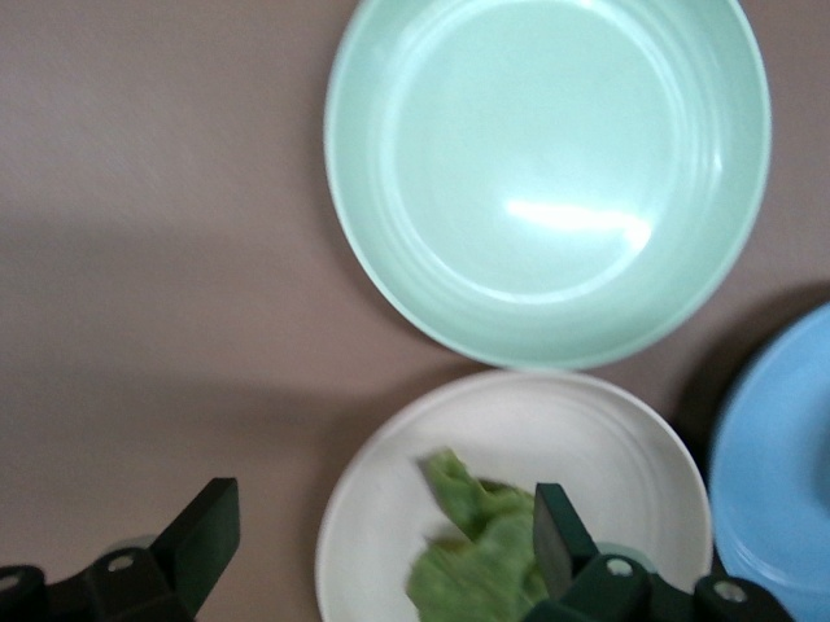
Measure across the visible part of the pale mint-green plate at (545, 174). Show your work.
Real size ≈ 20.0 cm
Edges: (330, 184), (765, 184)
Size in the image = 765 − 330 = 435 px
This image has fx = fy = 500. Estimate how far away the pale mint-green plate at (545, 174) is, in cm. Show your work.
Depth = focal length × real size / size in the image = 500 × 20.0 / 435 = 23.0 cm
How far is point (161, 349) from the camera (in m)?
0.24
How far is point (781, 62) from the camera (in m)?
0.25
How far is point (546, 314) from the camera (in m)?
0.24
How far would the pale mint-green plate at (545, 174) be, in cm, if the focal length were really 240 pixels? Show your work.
Depth = focal length × real size / size in the image = 240 × 20.0 / 435 = 11.0 cm
